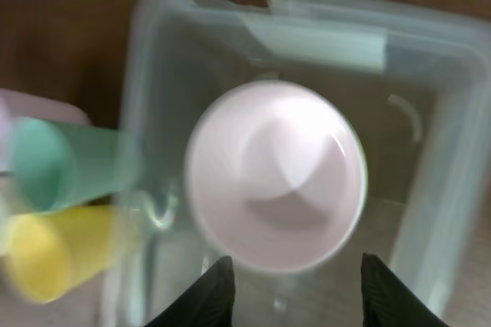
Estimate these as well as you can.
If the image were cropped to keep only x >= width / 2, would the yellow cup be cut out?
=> yes
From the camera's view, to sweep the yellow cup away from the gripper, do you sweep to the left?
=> yes
